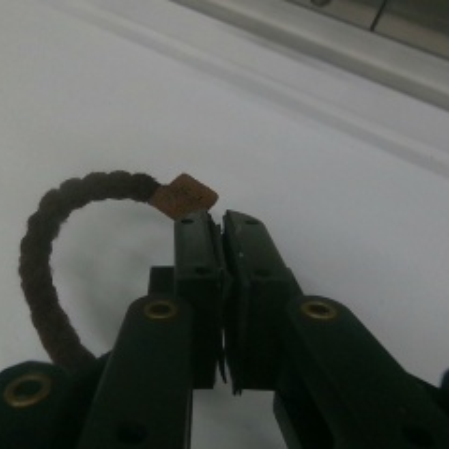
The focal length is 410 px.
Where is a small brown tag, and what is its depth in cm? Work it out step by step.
Location: (182, 197)
Endpoints: (171, 218), (195, 180)
Apparent size = √((195 - 171)² + (218 - 180)²) = 45 px
Physical size ≈ 1.4 cm
Distance = focal length · physical size / apparent size = 410 · 1.4 / 45 = 12.8 cm
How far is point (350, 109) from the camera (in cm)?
19.3
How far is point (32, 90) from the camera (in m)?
0.196
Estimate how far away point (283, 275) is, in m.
0.078
